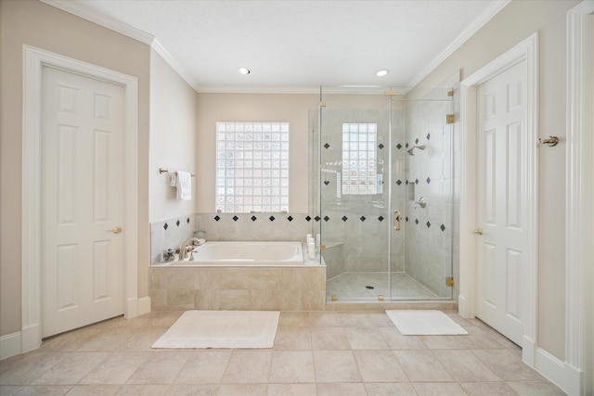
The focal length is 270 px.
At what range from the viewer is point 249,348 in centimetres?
201

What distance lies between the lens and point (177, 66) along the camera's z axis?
3.12 meters

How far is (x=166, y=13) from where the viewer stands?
2.23 m

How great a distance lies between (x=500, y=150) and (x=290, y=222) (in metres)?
2.48

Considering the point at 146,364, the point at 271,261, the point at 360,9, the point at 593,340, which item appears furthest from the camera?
the point at 271,261

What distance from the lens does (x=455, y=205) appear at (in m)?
2.66

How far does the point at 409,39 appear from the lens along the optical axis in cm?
258

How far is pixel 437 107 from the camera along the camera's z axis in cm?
285

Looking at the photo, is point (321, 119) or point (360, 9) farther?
point (321, 119)

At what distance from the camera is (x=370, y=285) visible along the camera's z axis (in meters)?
2.90

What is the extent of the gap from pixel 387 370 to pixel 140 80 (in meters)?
3.15

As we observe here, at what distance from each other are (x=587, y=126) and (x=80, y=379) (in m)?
3.34

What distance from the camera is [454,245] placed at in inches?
105

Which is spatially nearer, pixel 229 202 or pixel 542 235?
pixel 542 235

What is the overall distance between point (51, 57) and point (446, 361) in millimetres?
3660

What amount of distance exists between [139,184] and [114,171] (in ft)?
0.74

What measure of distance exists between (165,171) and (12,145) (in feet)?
3.72

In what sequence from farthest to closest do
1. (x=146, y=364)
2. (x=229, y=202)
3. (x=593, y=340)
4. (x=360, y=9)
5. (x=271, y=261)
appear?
(x=229, y=202), (x=271, y=261), (x=360, y=9), (x=146, y=364), (x=593, y=340)

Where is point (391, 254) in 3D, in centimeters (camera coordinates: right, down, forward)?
(102, 61, 291)

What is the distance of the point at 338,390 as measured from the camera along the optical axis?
158cm

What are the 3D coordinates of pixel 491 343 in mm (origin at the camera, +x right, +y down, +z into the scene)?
(1502, 1126, 2078)

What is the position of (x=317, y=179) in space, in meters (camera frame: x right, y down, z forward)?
(0.27, -0.24, 3.42)
